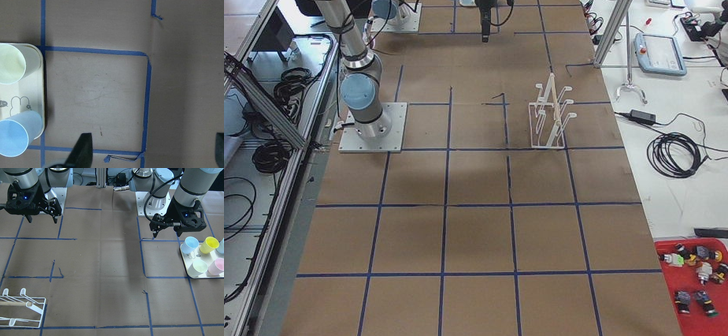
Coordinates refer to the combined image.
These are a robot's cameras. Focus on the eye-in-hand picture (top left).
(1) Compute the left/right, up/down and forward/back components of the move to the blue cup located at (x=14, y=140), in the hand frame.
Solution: 28.1 cm left, 13.4 cm down and 25.8 cm forward
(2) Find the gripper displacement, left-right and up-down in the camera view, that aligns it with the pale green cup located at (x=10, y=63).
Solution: 30.5 cm left and 2.7 cm up
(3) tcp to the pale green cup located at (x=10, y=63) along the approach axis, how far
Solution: 29.8 cm
